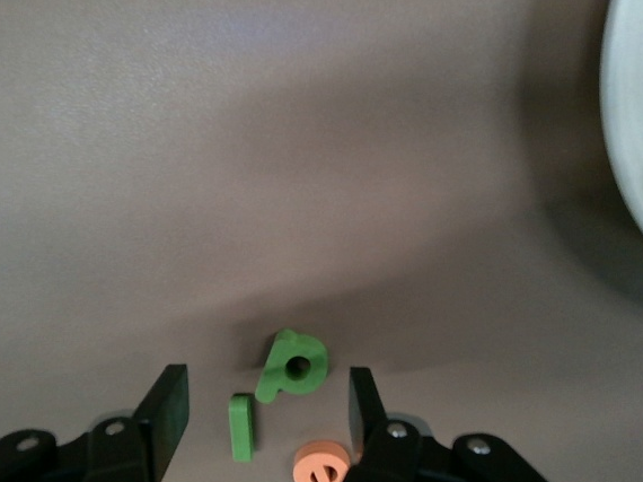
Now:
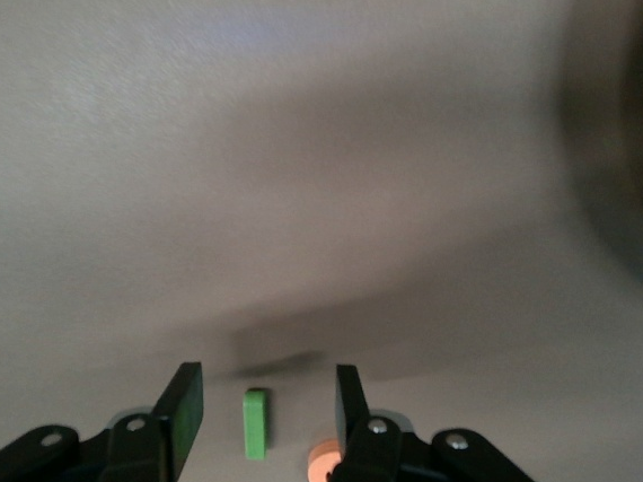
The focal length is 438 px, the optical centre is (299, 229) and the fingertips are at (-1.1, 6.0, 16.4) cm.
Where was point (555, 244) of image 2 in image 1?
[520, 239]
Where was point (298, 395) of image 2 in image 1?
[283, 397]
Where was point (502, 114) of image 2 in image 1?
[473, 112]
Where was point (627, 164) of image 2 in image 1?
[582, 163]
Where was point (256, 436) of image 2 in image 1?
[242, 437]
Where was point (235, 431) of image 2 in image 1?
[222, 432]
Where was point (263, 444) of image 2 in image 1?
[249, 445]
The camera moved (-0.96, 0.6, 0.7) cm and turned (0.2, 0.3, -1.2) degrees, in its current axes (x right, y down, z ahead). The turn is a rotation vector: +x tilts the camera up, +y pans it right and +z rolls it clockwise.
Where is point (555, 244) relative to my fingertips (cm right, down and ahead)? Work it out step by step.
Same point in image 1: (520, 239)
Lens distortion: small
Corrected for the turn = (520, 239) rotated by (-0.2, -0.3, 1.2) degrees = (517, 245)
Disparity in x = 517 − 555 = -38 px
Pixels from centre = 517 − 299 = 218 px
Depth = (focal length × move right − pixels from centre × move ahead) / disparity = (438 × (-0.96) − 218 × 0.7) / (-38) = (-420.48 − 152.6) / (-38) = -573.08 / (-38) = 15.1 cm
Right of the camera = (x − centre x) × depth / focal length = (555 − 299) × 15.1 / 438 = 8.8 cm
Down from the camera = (y − centre y) × depth / focal length = (244 − 229) × 15.1 / 438 = 0.5 cm
From the fingertips = (right, down, depth) − fingertips = (8.8, 0.5, 15.1) − (-1.1, 6.0, 16.4) = (9.9, -5.5, -1.3) cm
Between the fingers? no
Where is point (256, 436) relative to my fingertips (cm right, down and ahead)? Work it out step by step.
Same point in image 1: (242, 437)
Lens distortion: small
Corrected for the turn = (242, 437) rotated by (-0.2, -0.3, 1.2) degrees = (235, 438)
Disparity in x = 235 − 256 = -21 px
Pixels from centre = 235 − 299 = -64 px
Depth = (focal length × move right − pixels from centre × move ahead) / disparity = (438 × (-0.96) − (-64) × 0.7) / (-21) = (-420.48 − (-44.8)) / (-21) = -375.68 / (-21) = 17.9 cm
Right of the camera = (x − centre x) × depth / focal length = (256 − 299) × 17.9 / 438 = -1.8 cm
Down from the camera = (y − centre y) × depth / focal length = (436 − 229) × 17.9 / 438 = 8.5 cm
From the fingertips = (right, down, depth) − fingertips = (-1.8, 8.5, 17.9) − (-1.1, 6.0, 16.4) = (-0.7, 2.5, 1.5) cm
Between the fingers? no
